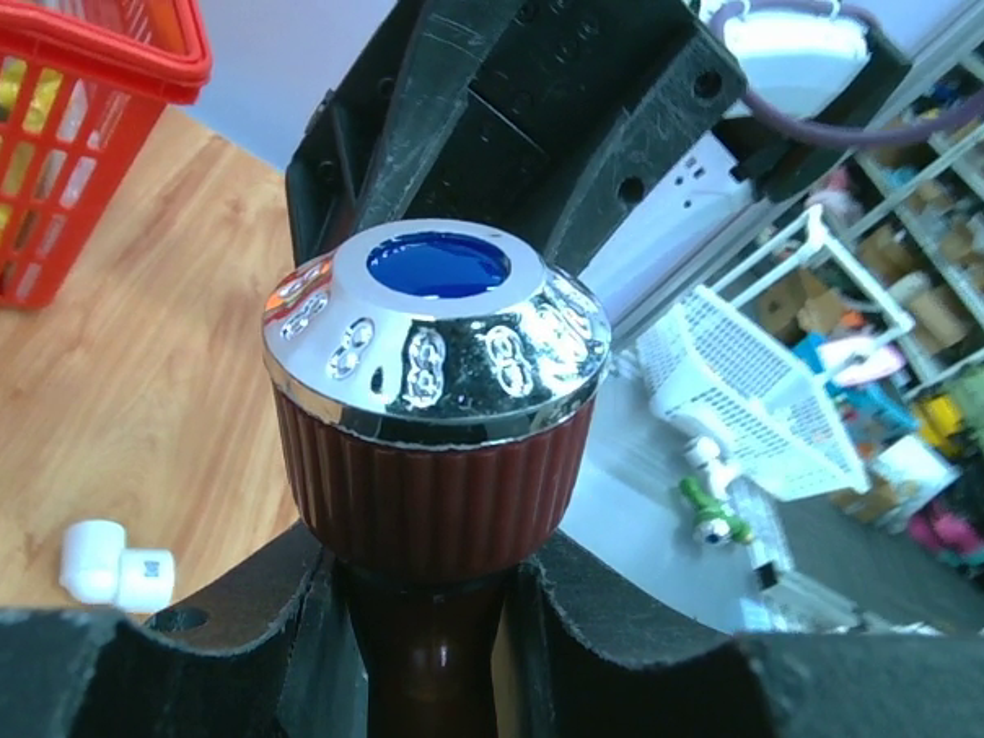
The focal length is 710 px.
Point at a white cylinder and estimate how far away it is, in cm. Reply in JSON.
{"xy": [96, 538], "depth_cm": 39.9}
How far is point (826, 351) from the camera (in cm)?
318.6
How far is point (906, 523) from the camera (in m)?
3.632
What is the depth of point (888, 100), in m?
0.439
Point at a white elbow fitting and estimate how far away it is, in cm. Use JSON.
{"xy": [119, 577], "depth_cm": 39.4}
